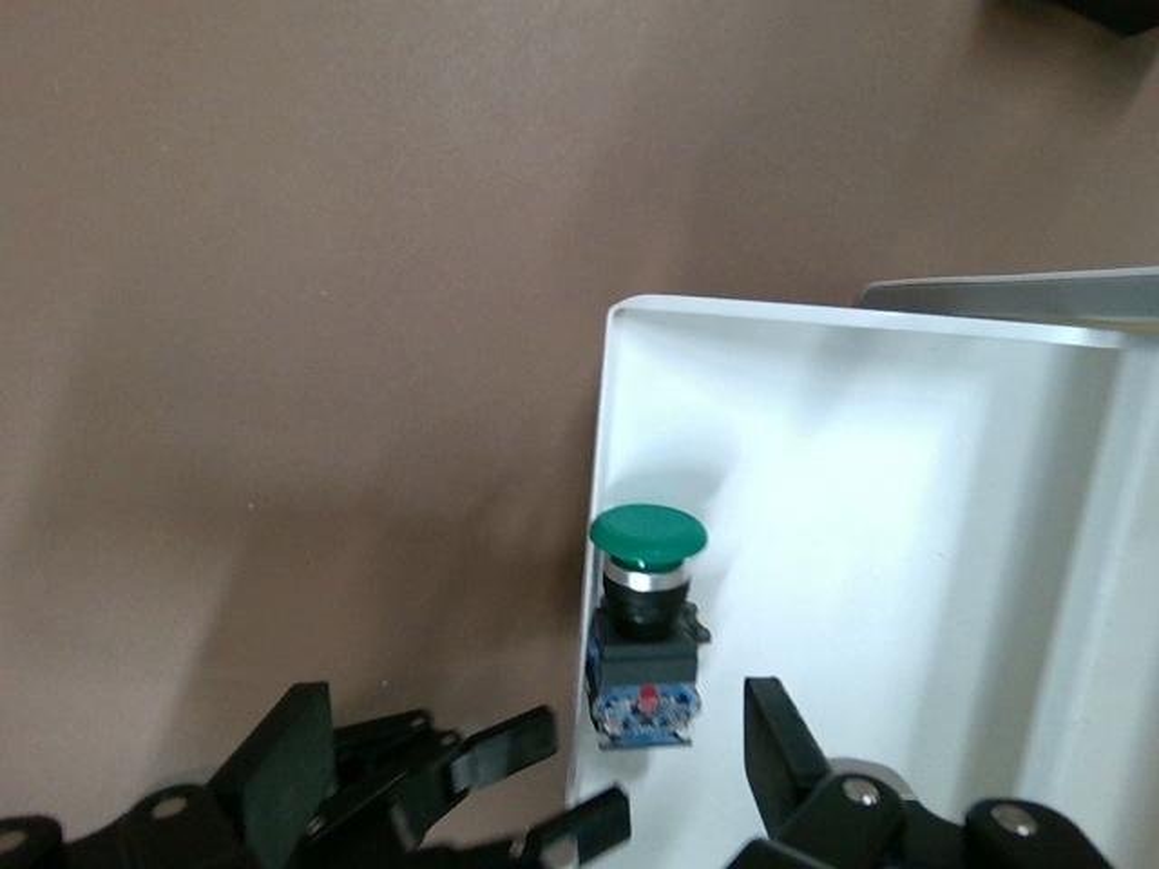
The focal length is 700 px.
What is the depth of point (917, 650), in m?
0.258
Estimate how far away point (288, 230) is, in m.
0.295
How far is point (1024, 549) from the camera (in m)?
0.231
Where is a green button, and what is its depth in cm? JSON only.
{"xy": [649, 538], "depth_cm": 21.8}
